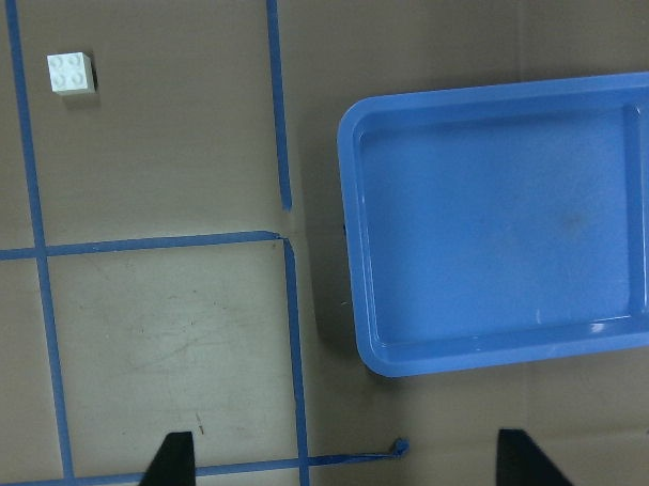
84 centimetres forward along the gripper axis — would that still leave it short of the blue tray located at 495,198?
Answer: No.
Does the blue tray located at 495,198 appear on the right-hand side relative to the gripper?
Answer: Yes.
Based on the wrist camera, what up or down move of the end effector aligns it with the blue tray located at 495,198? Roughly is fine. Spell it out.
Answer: Eight centimetres up.
